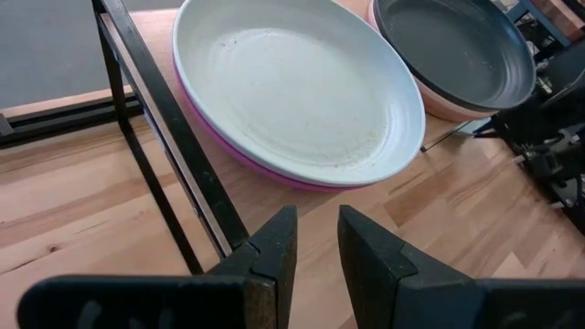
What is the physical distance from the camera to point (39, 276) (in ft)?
0.823

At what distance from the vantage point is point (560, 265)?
50.0 cm

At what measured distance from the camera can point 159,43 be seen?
0.710 feet

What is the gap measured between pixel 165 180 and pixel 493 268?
1.565ft

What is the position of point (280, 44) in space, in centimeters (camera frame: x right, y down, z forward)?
(-1.2, -10.6, 25.4)

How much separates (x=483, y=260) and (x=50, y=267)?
0.533 m

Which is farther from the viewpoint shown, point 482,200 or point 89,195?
point 482,200

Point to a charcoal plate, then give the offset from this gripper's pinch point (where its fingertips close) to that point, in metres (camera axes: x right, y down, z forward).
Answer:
(453,46), offset (0.187, -0.169, 0.253)

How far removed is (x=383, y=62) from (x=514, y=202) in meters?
0.442

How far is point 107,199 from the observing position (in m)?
0.295

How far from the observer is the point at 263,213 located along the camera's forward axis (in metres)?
0.191

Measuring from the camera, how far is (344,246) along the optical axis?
9.2 centimetres

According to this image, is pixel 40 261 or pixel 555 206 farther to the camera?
pixel 555 206

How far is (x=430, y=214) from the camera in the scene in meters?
0.446

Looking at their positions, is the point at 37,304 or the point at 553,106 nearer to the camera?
the point at 37,304

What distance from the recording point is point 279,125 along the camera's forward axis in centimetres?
21.4

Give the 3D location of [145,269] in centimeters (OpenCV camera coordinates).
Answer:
(-14.2, 9.8, 28.1)

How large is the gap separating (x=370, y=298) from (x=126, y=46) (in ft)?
0.616
